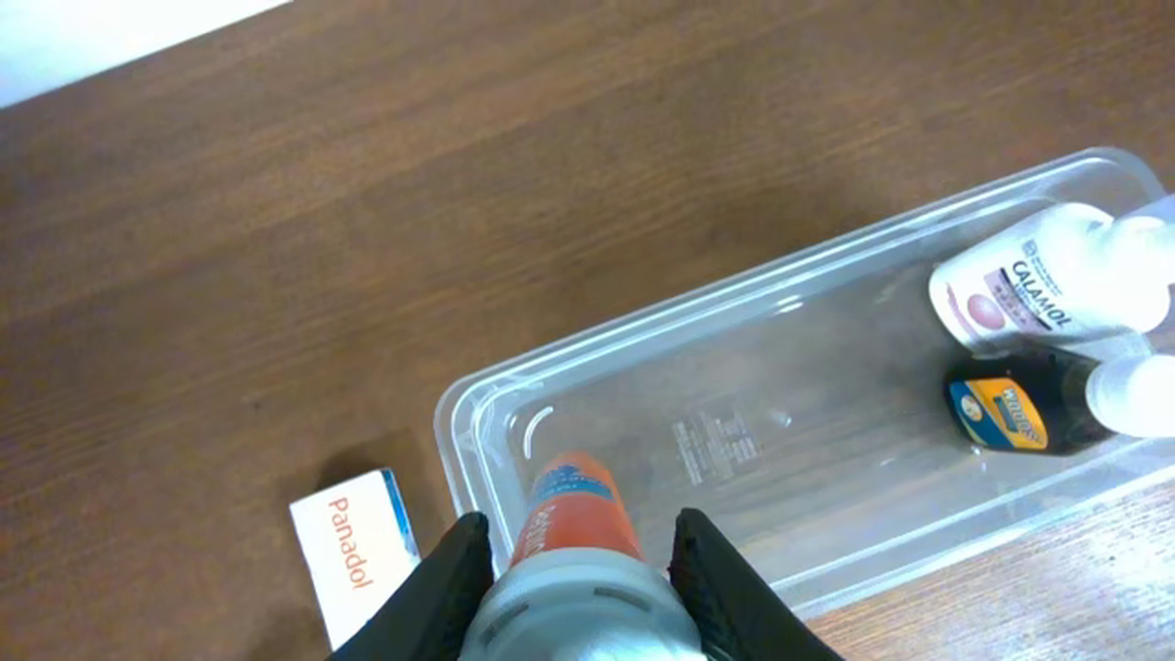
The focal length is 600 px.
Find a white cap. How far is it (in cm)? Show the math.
Pixel: (1131, 382)
Edge pixels: (1130, 358), (1130, 434)
Span in pixels = 434 - 358 = 76 px
Physical span ≈ 3.0 cm
Distance = focal length · physical span / span in pixels = 600 · 3.0 / 76 = 23.7 cm
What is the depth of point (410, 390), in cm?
34.9
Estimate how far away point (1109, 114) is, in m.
0.361
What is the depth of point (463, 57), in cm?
38.8
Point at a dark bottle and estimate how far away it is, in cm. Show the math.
Pixel: (1018, 395)
Edge pixels: (1019, 354), (1036, 452)
Span in pixels = √((1036 - 1019)² + (452 - 354)²) = 99 px
Physical span ≈ 4.7 cm
Distance = focal length · physical span / span in pixels = 600 · 4.7 / 99 = 28.5 cm
